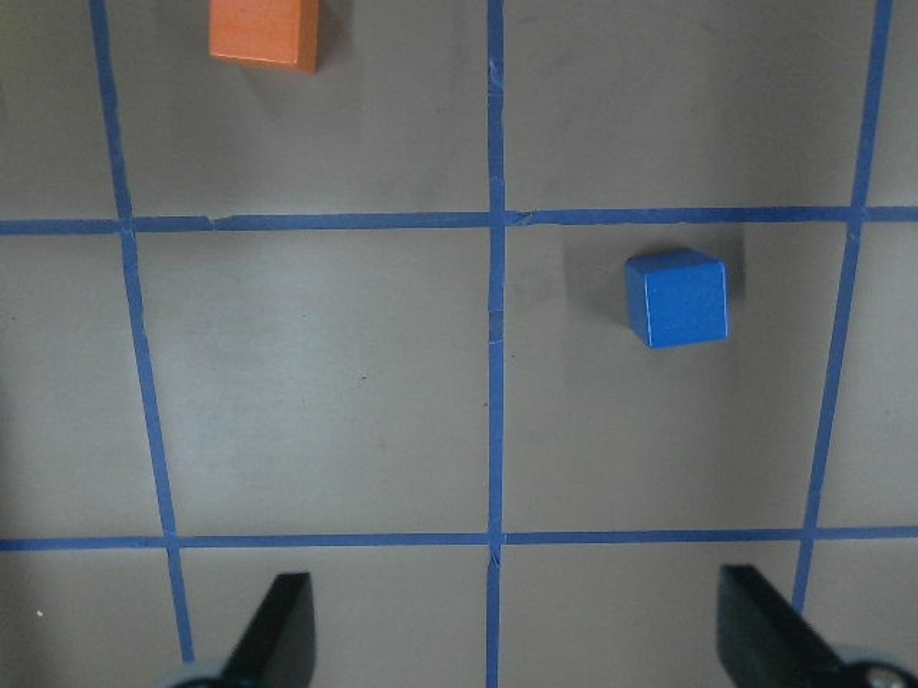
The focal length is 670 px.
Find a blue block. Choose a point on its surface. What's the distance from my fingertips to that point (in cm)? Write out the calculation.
Where the fingertips would meet: pixel (511, 584), depth ≈ 16.0 cm
Blue block: pixel (677, 290), depth ≈ 40.2 cm
Forward = object depth − fingertip depth = 40.2 − 16.0 = 24.2 cm
Right of the fingertips ≈ 11.8 cm
Down from the fingertips ≈ -9.0 cm
Distance = √(forward² + right² + down²) = √(24.2² + 11.8² + (-9.0)²) = 28.4 cm
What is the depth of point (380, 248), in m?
0.447
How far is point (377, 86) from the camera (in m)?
0.419
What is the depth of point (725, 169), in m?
0.433
